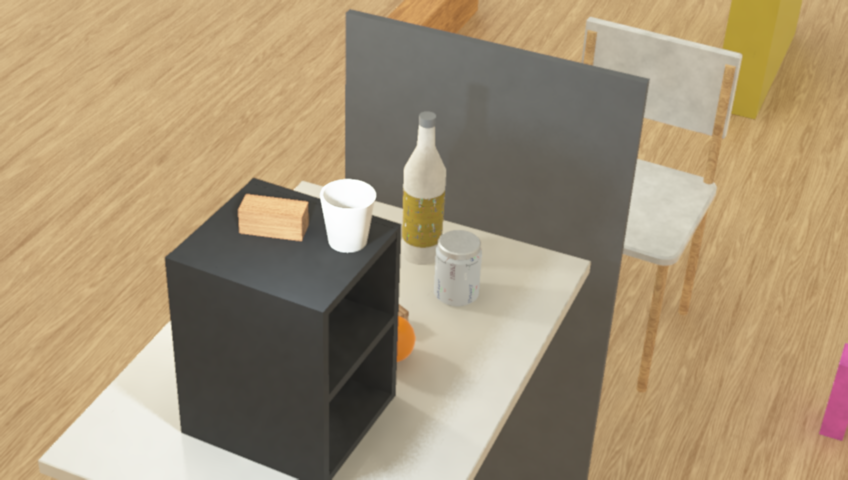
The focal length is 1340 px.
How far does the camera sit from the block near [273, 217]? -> 195 centimetres
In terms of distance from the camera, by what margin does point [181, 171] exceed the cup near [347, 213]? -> 255 centimetres
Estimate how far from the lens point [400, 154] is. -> 287 centimetres
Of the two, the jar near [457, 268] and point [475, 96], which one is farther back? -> point [475, 96]
